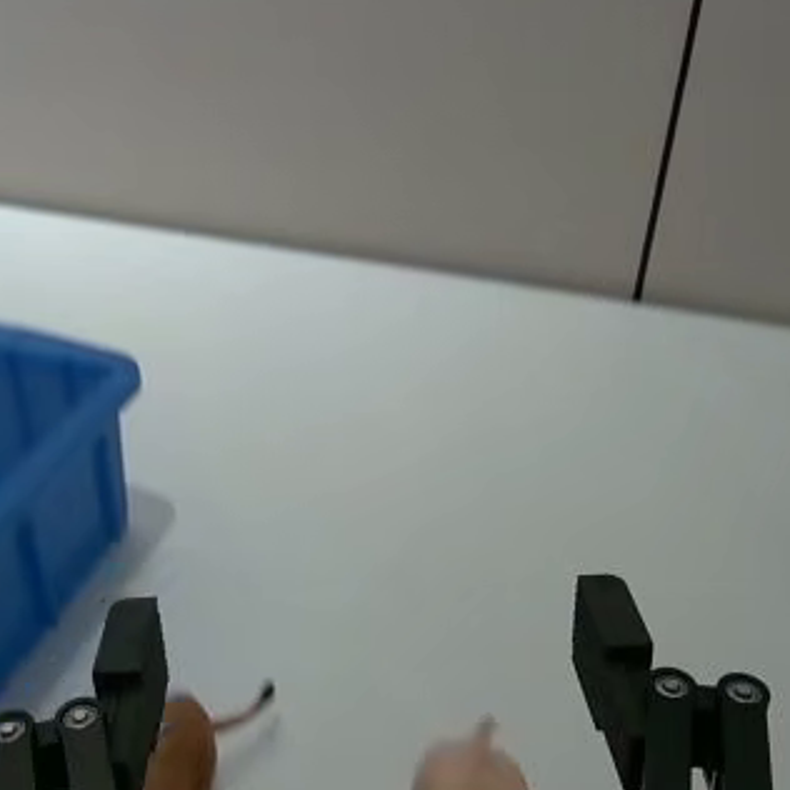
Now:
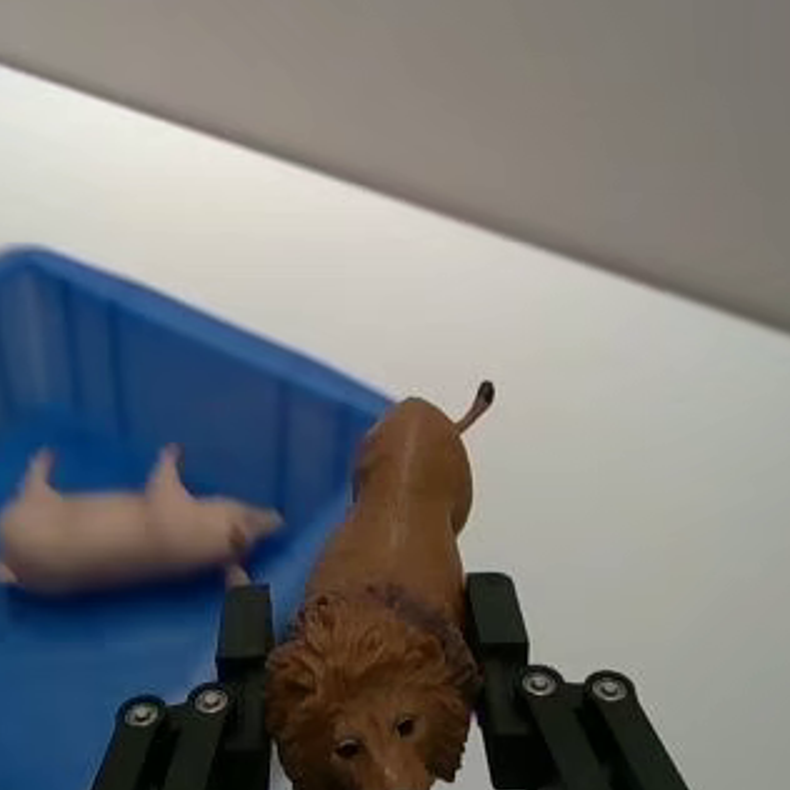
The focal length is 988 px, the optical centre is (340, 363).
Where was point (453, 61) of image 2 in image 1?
[158, 93]
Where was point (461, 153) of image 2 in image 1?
[182, 175]
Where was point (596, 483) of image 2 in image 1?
[320, 417]
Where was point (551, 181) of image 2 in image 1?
[263, 185]
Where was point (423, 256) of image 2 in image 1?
[161, 267]
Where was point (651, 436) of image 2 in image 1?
[367, 374]
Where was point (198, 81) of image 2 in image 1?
out of view
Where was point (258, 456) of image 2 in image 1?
[3, 431]
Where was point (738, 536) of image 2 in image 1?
[443, 435]
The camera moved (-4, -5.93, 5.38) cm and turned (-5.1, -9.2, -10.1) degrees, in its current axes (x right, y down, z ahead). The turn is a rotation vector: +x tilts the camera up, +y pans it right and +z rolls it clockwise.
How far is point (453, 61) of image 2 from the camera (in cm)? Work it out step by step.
Match in image 1: (158, 93)
Lens distortion: small
Without the rotation = (158, 93) rotated by (5.1, 9.2, 10.1) degrees = (374, -14)
Disparity in x = 374 - 453 = -79 px
Pixels from centre = 374 - 340 = 34 px
Depth = (focal length * move right - pixels from centre * move ahead) / disparity = (988 * (-4) - 34 * 5.38) / (-79) = (-3952 - 182.92) / (-79) = -4134.92 / (-79) = 52.3 cm
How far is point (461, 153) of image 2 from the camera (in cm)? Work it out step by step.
Match in image 1: (182, 175)
Lens distortion: small
Without the rotation = (182, 175) rotated by (5.1, 9.2, 10.1) degrees = (383, 73)
Disparity in y = 73 - 153 = -80 px
Pixels from centre = 73 - 363 = -290 px
Depth = (focal length * move down - pixels from centre * move ahead) / disparity = (988 * (-5.93) - (-290) * 5.38) / (-80) = (-5858.84 - (-1560.2)) / (-80) = -4298.64 / (-80) = 53.7 cm
